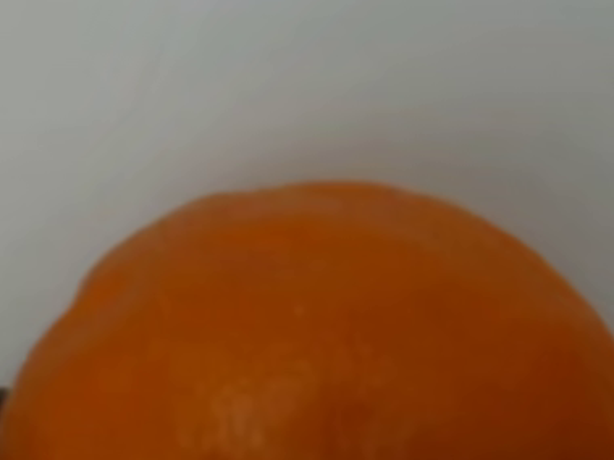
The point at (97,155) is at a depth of 5.0 inches.
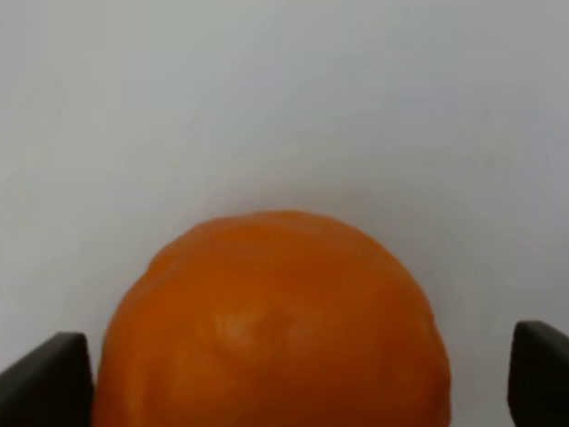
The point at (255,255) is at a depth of 3.5 inches.
